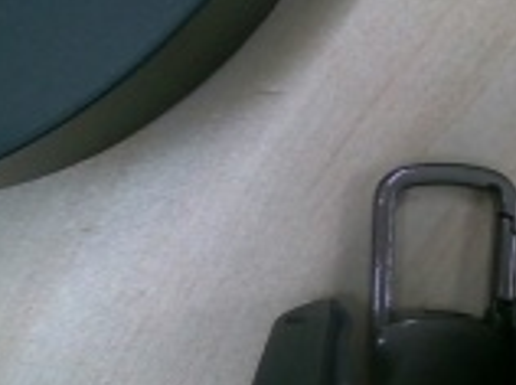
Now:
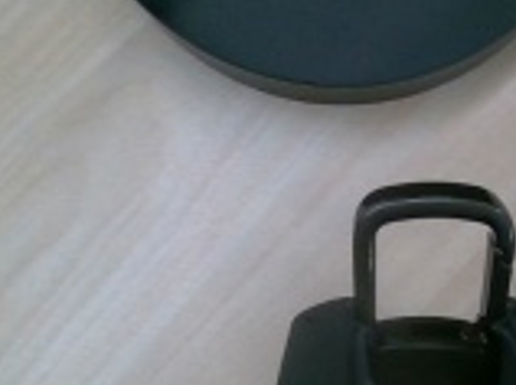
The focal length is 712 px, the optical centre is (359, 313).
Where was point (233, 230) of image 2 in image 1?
out of view
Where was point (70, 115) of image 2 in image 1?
out of view
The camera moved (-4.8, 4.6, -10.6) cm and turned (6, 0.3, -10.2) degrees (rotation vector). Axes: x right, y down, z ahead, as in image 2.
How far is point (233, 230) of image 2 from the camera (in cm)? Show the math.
Match in image 1: out of view, so can't triangulate
Estimated depth ≈ 21.5 cm
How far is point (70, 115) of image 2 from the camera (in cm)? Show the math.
Match in image 1: out of view, so can't triangulate
Estimated depth ≈ 21.0 cm
